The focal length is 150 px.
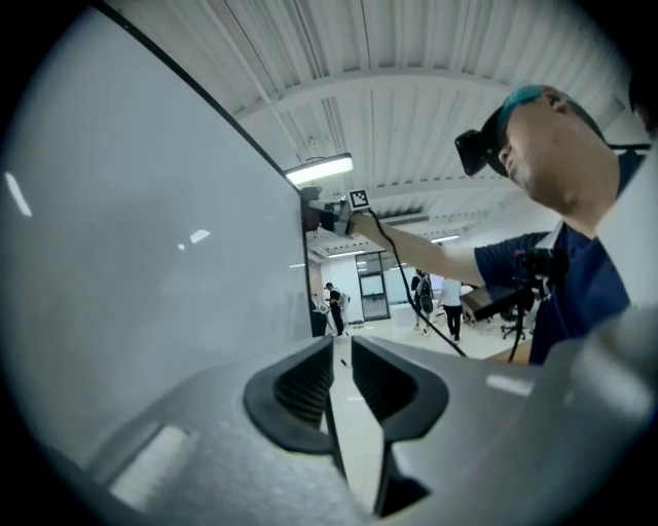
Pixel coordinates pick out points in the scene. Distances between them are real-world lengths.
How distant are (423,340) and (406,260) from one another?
3570 millimetres

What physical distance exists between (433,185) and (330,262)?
345.0cm

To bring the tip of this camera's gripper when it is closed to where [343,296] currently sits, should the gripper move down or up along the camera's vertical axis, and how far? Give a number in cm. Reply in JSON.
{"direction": "down", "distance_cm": 87.8}

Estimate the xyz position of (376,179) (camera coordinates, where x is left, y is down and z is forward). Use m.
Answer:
(-0.612, -1.338, 2.256)

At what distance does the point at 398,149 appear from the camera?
1.633 m

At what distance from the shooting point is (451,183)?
2198 mm

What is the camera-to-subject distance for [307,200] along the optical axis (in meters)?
0.465

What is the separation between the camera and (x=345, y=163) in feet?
4.233

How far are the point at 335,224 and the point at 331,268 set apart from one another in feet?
14.511

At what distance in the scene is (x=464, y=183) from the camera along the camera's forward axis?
214.8 cm

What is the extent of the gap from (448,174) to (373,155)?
1399mm

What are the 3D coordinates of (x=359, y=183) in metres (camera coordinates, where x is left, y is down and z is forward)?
(-0.342, -1.294, 2.334)

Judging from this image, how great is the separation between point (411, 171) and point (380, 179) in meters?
0.496

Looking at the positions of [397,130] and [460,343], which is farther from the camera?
[460,343]

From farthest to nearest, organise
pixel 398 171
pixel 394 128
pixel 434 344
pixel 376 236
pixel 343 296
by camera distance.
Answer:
pixel 343 296
pixel 434 344
pixel 398 171
pixel 394 128
pixel 376 236

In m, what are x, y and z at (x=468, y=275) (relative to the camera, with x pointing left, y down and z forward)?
(-0.346, 0.032, 0.345)

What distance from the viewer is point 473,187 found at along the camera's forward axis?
6.961 ft

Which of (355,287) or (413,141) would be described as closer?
(413,141)

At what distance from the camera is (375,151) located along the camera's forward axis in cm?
167.7

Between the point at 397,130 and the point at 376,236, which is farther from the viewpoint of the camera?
the point at 397,130

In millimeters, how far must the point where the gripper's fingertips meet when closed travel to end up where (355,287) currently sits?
4780

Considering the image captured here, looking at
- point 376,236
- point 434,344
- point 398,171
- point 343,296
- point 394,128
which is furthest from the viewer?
point 343,296

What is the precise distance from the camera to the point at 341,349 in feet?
10.406

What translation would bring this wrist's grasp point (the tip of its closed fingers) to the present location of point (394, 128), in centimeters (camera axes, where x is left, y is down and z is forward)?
(-60.0, -151.9, 121.6)

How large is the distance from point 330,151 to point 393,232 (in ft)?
5.699

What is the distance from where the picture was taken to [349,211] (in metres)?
0.443
